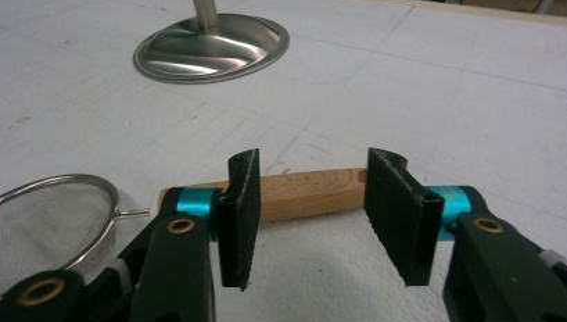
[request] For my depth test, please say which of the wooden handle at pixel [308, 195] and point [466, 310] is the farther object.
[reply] The wooden handle at pixel [308, 195] is more distant.
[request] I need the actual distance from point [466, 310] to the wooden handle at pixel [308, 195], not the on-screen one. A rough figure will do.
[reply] 8 cm or so.
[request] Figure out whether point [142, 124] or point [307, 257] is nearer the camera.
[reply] Looks like point [307, 257].
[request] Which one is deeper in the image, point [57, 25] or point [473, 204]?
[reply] It's point [57, 25].
